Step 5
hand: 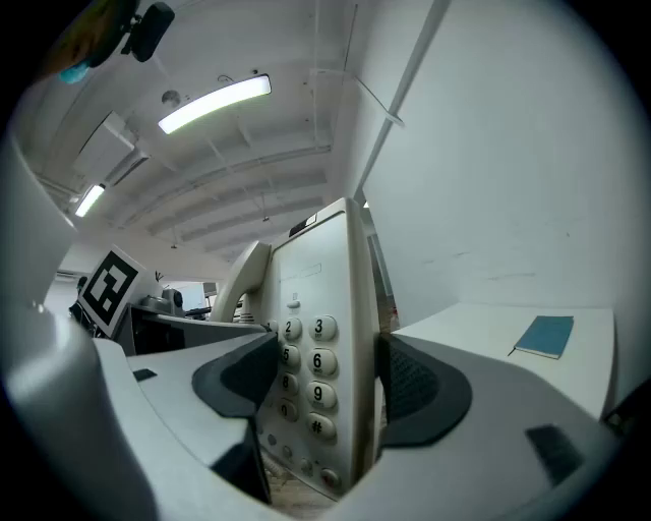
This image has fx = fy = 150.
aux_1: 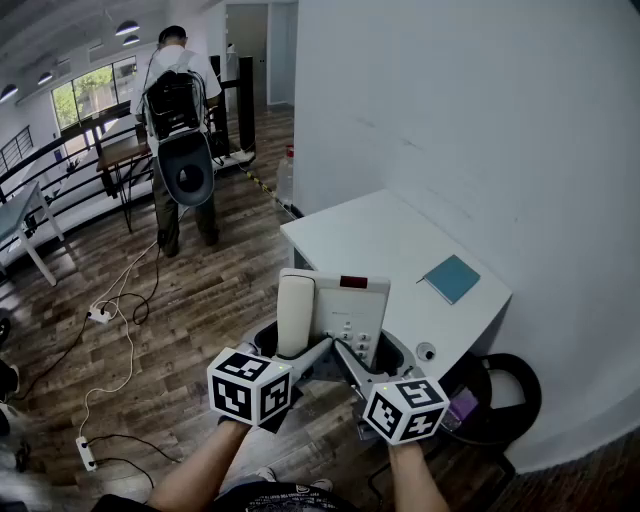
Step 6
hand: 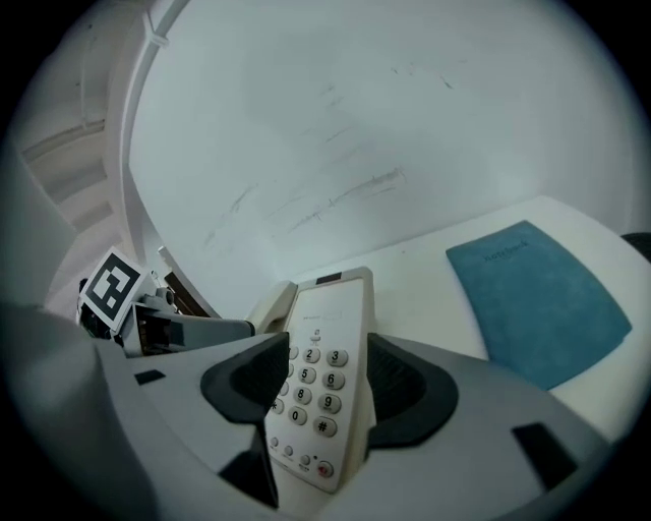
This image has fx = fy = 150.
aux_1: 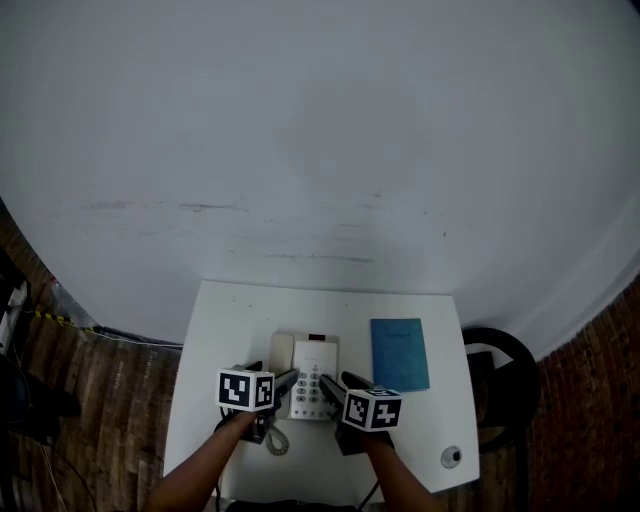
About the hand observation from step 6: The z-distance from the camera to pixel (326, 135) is 0.26 metres.
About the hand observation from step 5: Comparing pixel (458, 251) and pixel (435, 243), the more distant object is pixel (435, 243).
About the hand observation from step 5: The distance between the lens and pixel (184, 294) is 3.47 metres.
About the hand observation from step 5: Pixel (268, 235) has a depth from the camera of 5.57 metres.
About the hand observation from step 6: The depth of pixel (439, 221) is 0.27 metres.
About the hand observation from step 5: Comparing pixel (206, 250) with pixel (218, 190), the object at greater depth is pixel (206, 250).
